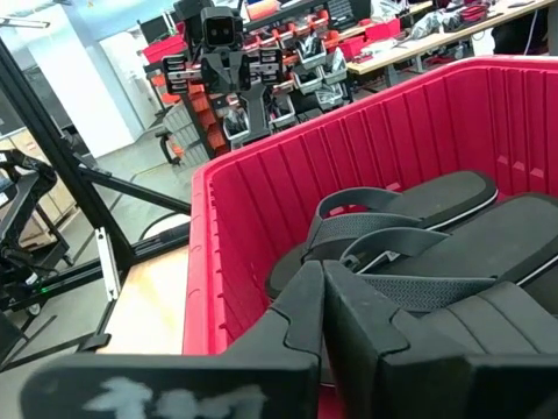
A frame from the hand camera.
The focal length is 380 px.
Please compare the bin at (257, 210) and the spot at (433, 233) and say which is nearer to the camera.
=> spot at (433, 233)
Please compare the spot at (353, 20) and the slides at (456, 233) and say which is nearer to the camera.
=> slides at (456, 233)
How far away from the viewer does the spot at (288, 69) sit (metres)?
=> 2.356
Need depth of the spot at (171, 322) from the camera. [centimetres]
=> 60.1
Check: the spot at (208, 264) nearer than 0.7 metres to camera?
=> Yes
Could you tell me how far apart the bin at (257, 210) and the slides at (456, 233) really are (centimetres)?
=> 28.1
